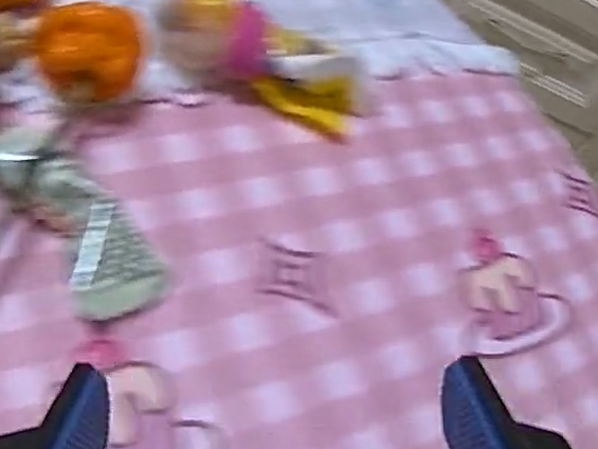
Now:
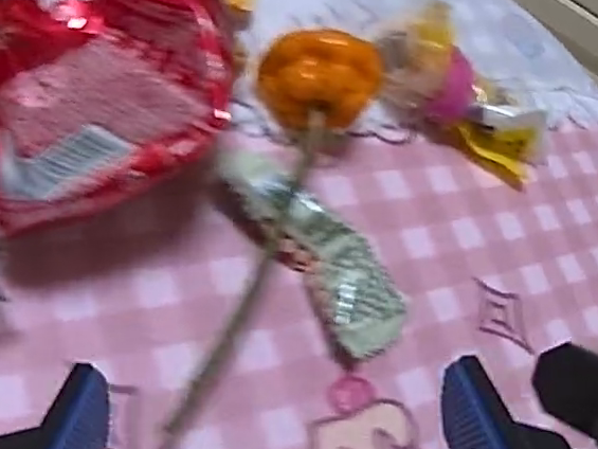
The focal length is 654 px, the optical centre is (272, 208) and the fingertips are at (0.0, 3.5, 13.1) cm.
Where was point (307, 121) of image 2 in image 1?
[71, 93]
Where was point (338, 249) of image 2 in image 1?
[84, 213]
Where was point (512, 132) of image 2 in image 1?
[322, 83]
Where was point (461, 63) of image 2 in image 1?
[252, 17]
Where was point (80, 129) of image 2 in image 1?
out of view
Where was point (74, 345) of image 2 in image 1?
out of view
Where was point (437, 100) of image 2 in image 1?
[226, 57]
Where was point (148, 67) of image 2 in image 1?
out of view
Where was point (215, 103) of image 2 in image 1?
out of view
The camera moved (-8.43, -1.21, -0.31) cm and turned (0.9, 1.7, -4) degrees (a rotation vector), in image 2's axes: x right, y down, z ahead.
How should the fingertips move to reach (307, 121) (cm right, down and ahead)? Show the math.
Match in image 1: (71, 93)
Lens distortion: small
With the camera's turn undone = (71, 93) rotated by (-0.9, -1.7, 4) degrees = (58, 88)
Shift in x = 58 − 307 = -249 px
Pixels from centre = 58 − 272 = -214 px
Depth = (focal length × move right − pixels from centre × move ahead) / shift = (654 × (-8.43) − (-214) × (-0.31)) / (-249) = (-5513.22 − 66.34) / (-249) = -5579.56 / (-249) = 22.4 cm
Right of the camera = (x − centre x) × depth / focal length = (307 − 272) × 22.4 / 654 = 1.2 cm
Down from the camera = (y − centre y) × depth / focal length = (121 − 208) × 22.4 / 654 = -3.0 cm
Offset = (right, down, depth) − fingertips = (1.2, -3.0, 22.4) − (0.0, 3.5, 13.1) = (1.2, -6.5, 9.3) cm
Between the fingers? no
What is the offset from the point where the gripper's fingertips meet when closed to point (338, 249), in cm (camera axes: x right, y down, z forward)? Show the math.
Match in image 1: (84, 213)
Lens distortion: small
With the camera's turn undone = (84, 213) rotated by (-0.9, -1.7, 4) degrees = (63, 209)
Shift in x = 63 − 338 = -275 px
Pixels from centre = 63 − 272 = -209 px
Depth = (focal length × move right − pixels from centre × move ahead) / shift = (654 × (-8.43) − (-209) × (-0.31)) / (-275) = (-5513.22 − 64.79) / (-275) = -5578.01 / (-275) = 20.3 cm
Right of the camera = (x − centre x) × depth / focal length = (338 − 272) × 20.3 / 654 = 2.0 cm
Down from the camera = (y − centre y) × depth / focal length = (249 − 208) × 20.3 / 654 = 1.3 cm
Offset = (right, down, depth) − fingertips = (2.0, 1.3, 20.3) − (0.0, 3.5, 13.1) = (2.0, -2.2, 7.2) cm
Between the fingers? no
